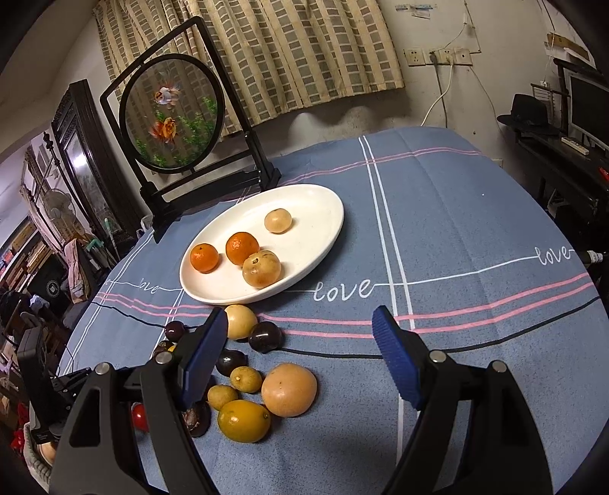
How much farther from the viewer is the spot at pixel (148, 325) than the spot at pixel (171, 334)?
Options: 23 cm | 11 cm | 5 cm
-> 5 cm
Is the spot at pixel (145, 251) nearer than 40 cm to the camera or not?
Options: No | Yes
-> No
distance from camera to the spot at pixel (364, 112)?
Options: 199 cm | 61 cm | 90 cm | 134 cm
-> 90 cm
